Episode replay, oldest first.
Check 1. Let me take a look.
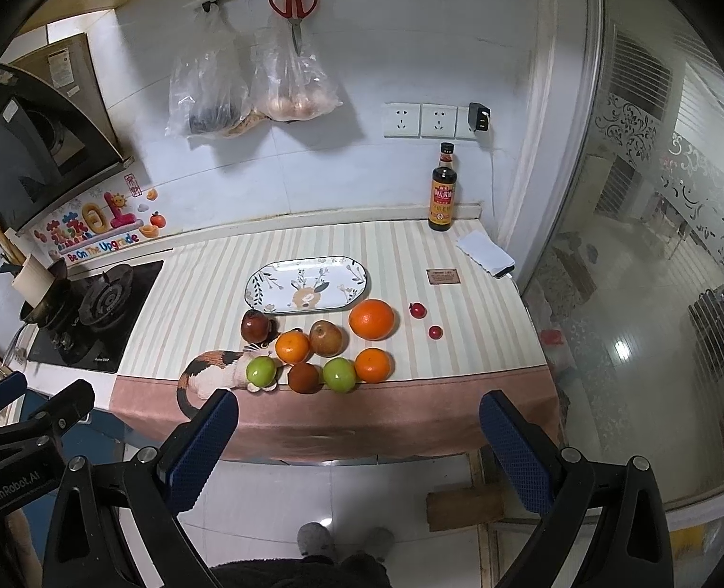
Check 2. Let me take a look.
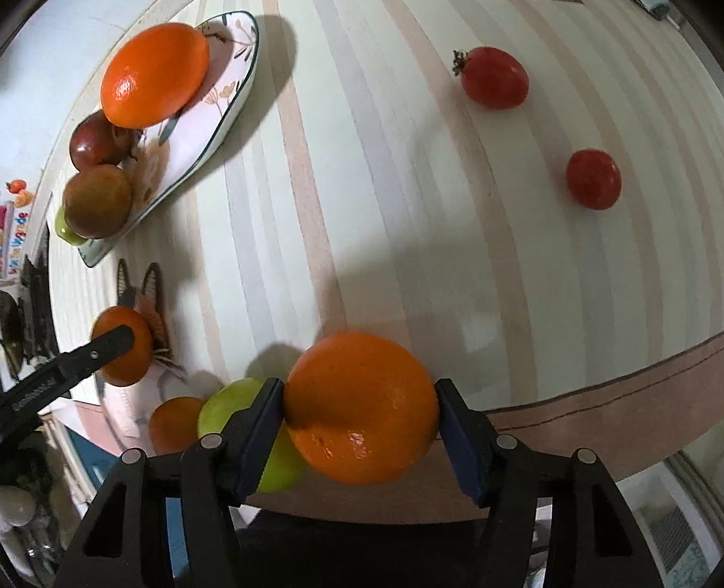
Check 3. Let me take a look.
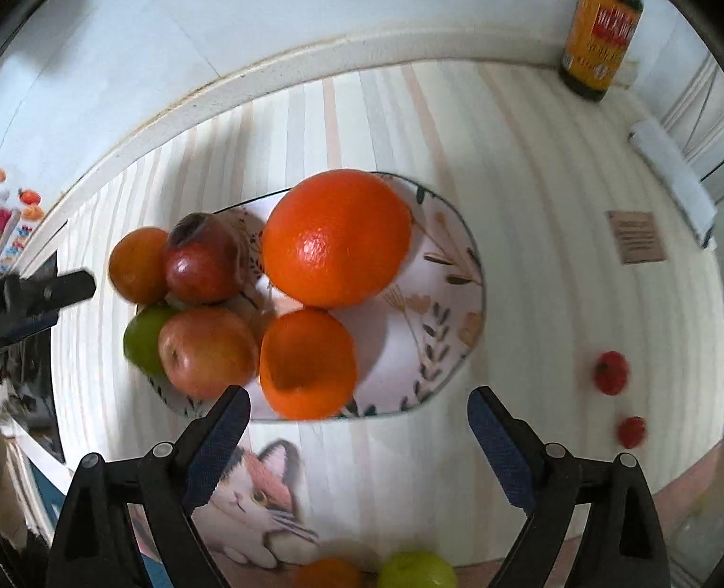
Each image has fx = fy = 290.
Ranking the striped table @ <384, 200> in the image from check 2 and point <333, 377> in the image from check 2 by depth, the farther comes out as the striped table @ <384, 200> in the image from check 2.
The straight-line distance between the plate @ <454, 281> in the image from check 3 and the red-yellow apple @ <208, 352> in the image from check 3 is 15.3 centimetres.
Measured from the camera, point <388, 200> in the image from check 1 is 79.0 centimetres away.
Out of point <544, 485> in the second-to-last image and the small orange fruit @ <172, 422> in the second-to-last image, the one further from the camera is the small orange fruit @ <172, 422> in the second-to-last image.
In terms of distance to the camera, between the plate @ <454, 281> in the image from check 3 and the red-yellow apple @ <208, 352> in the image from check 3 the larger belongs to the plate.
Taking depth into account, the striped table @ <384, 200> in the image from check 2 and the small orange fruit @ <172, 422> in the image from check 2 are 17.0 centimetres apart.
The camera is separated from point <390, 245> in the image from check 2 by 12.9 centimetres.
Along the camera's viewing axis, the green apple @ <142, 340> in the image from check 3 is 16.6 centimetres out.
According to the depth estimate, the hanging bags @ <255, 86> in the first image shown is 46.4 centimetres from the camera.
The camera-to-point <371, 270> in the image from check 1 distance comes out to 69.6 centimetres.
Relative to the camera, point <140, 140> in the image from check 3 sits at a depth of 26.8 centimetres.
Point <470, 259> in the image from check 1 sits 70.7 centimetres from the camera.
